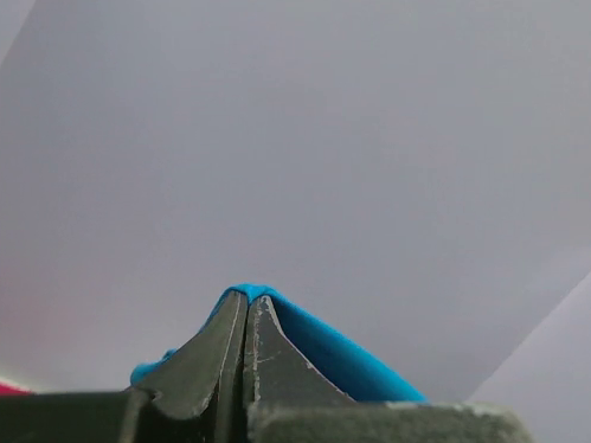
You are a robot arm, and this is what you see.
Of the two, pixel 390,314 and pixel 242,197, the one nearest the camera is pixel 242,197.
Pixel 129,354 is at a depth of 0.894 m.
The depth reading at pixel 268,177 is 0.821 m.
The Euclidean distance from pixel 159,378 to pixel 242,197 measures 0.754 m.
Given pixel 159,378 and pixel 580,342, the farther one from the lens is pixel 580,342.
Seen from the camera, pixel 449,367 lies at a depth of 1.084 m.
